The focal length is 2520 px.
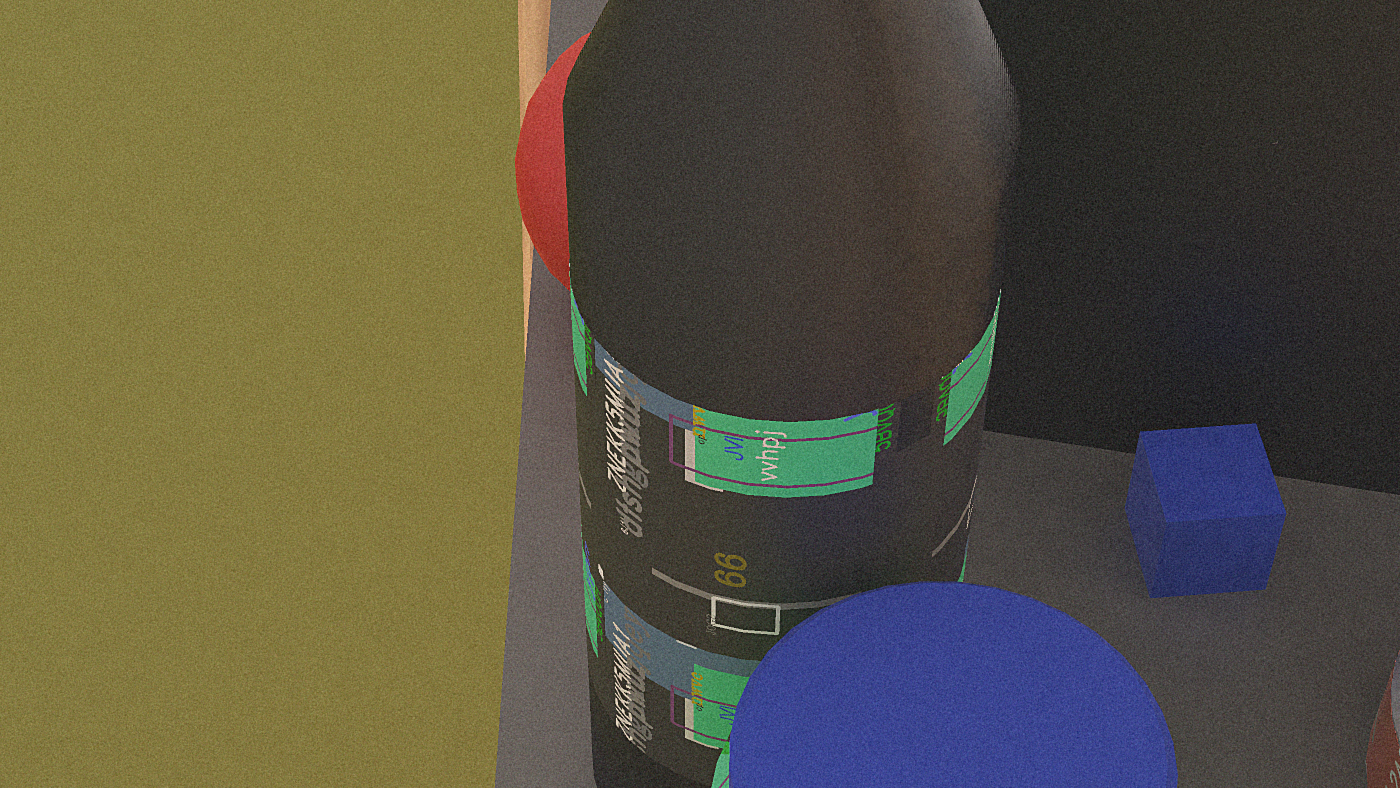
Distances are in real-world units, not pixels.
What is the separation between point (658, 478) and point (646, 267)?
0.165ft

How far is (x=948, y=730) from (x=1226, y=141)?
0.173 meters

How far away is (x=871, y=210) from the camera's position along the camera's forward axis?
15.31 inches

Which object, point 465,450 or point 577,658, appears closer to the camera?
point 577,658

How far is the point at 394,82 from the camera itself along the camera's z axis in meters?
1.903

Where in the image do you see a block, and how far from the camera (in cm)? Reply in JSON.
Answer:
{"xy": [1204, 510], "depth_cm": 56.5}

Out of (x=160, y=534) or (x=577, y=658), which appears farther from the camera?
(x=160, y=534)

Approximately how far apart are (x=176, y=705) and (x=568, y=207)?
3.762 feet

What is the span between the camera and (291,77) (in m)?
1.906

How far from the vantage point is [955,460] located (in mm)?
448

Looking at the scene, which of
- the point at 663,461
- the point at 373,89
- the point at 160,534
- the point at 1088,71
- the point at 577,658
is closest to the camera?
the point at 663,461

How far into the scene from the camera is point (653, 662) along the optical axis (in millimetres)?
479

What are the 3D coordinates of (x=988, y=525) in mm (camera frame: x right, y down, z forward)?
(69, 31, 597)

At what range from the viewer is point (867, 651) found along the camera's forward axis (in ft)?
1.430

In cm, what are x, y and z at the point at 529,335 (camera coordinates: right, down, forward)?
(-4.3, -1.5, 63.9)

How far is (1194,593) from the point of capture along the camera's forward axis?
58.3cm

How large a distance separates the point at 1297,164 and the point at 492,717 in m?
1.030

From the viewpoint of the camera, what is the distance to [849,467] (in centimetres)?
42.8
